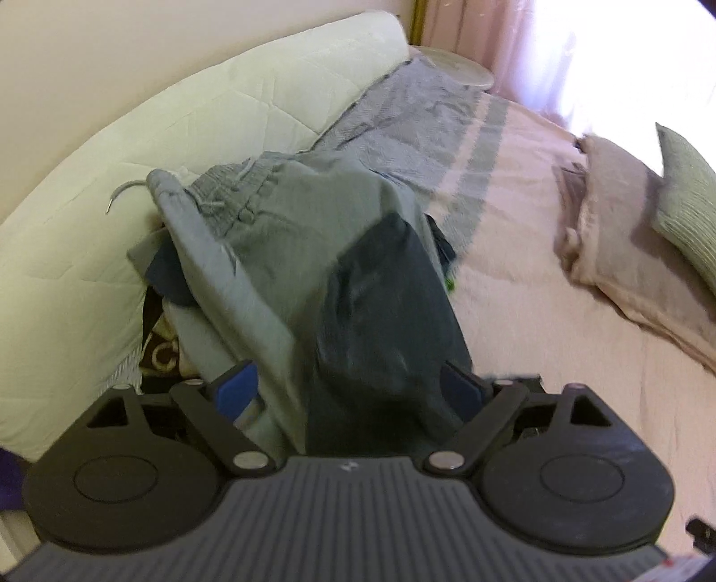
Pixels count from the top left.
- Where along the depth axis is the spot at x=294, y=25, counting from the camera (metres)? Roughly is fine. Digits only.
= 0.68
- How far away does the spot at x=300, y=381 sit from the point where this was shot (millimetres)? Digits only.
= 257
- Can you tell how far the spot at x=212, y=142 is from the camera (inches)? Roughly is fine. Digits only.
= 19
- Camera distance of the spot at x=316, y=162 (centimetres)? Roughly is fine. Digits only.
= 38
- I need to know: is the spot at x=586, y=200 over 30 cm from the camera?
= Yep.
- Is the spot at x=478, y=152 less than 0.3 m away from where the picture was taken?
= Nope.
